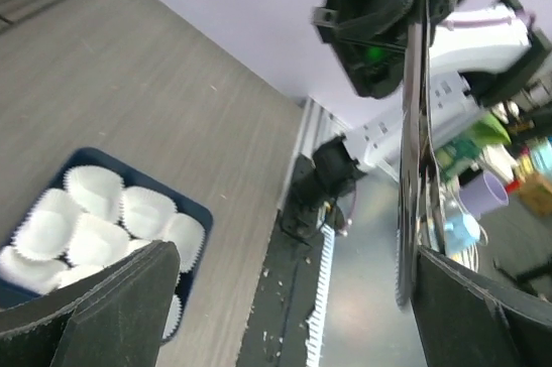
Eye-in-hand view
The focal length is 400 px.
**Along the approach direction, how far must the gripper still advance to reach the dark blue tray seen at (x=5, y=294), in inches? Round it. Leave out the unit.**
3

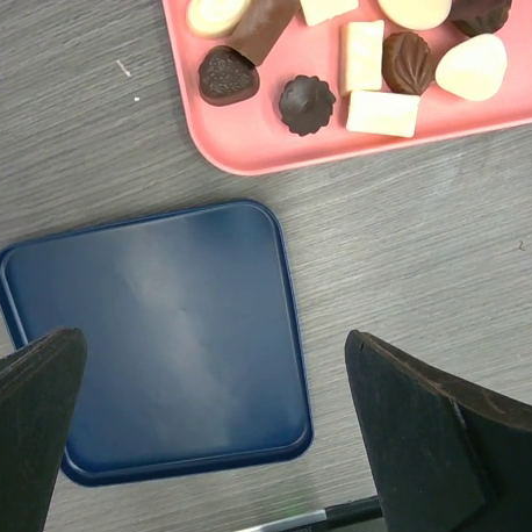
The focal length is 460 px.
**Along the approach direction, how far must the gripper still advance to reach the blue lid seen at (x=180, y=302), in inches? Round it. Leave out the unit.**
4

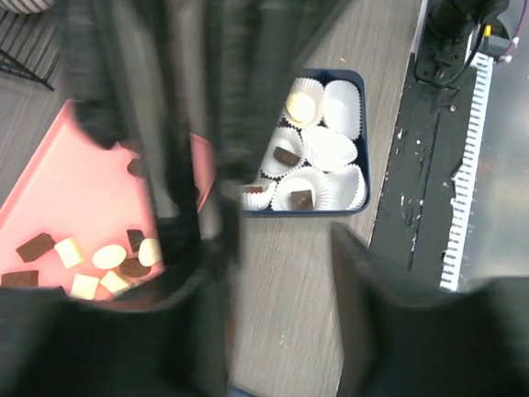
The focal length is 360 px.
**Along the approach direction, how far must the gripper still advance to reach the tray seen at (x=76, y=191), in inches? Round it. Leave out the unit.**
8

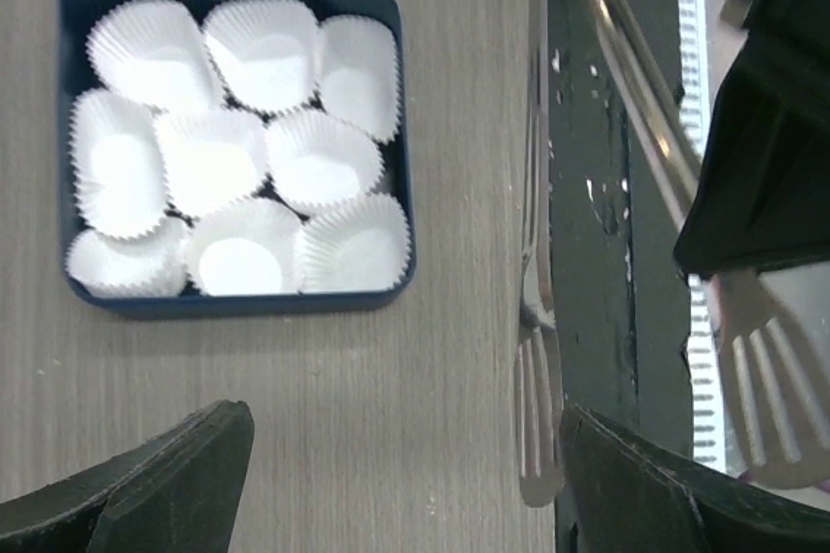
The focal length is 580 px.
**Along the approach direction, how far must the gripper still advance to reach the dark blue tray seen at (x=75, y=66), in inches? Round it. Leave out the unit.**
10

